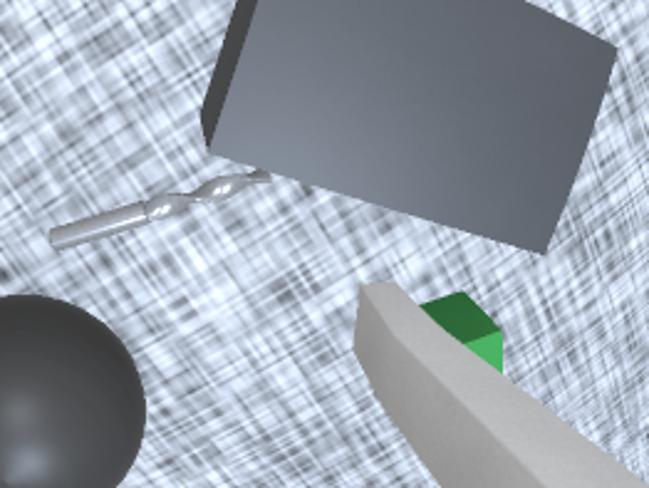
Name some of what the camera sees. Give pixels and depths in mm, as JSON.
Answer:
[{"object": "block", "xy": [402, 82], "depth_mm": 134}, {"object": "ball", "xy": [28, 407], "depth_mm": 132}]

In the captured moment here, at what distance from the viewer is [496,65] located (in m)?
0.138

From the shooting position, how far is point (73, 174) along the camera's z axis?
0.564 ft

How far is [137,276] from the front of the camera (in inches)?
7.40

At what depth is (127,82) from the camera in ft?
0.546

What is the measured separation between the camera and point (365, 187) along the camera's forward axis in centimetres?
14.1

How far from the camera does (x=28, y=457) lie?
0.131m

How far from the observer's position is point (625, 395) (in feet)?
0.853
